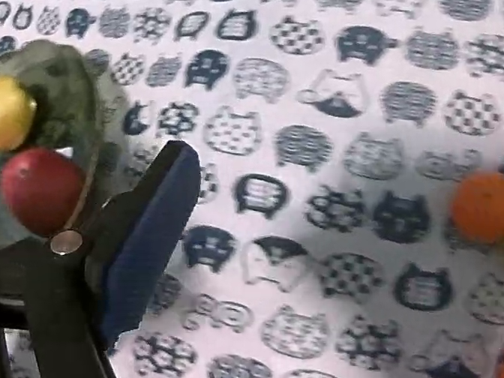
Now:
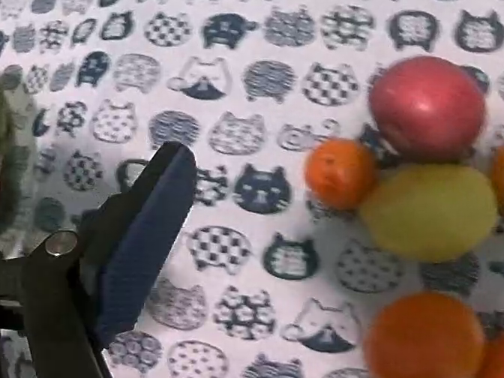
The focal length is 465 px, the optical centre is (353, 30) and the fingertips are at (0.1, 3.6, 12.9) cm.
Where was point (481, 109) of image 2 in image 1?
out of view
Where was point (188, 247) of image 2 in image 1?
[317, 274]
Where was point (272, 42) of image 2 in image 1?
[413, 63]
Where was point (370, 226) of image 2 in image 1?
out of view
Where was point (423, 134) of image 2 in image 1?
out of view
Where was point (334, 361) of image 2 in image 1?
out of view
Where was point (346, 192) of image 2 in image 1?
[491, 225]
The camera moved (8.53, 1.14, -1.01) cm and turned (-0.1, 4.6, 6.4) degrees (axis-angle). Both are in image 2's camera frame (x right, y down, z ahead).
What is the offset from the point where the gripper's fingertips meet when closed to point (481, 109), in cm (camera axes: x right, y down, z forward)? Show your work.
Match in image 1: out of view, so can't triangulate
Depth by eye: about 27.7 cm
Right of the camera: about 7.9 cm
Down from the camera: about 4.9 cm
Offset = (right, down, depth) - fingertips = (7.9, 4.9, 27.7) - (0.1, 3.6, 12.9) = (7.8, 1.3, 14.8) cm
Between the fingers? no
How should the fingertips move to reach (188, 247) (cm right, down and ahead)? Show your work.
Match in image 1: (317, 274)
Lens distortion: too large to triangulate
Depth by eye: about 27.7 cm
Right of the camera: about -11.2 cm
Down from the camera: about 14.8 cm
Offset = (right, down, depth) - fingertips = (-11.2, 14.8, 27.7) - (0.1, 3.6, 12.9) = (-11.3, 11.2, 14.8) cm
Between the fingers? no
